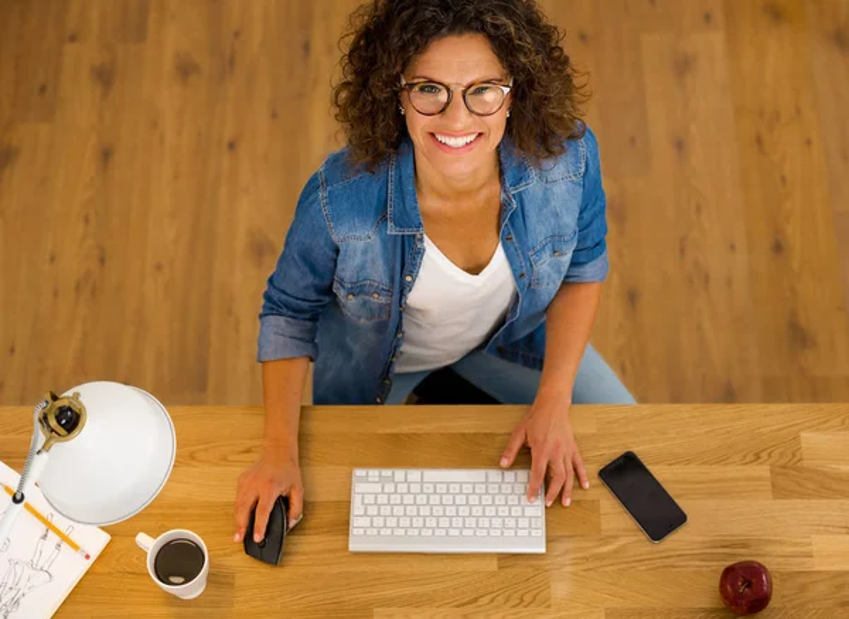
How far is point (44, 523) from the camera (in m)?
1.455
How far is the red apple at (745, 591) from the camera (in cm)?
135.2
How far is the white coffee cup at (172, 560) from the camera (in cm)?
137.2
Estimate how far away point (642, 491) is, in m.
1.463
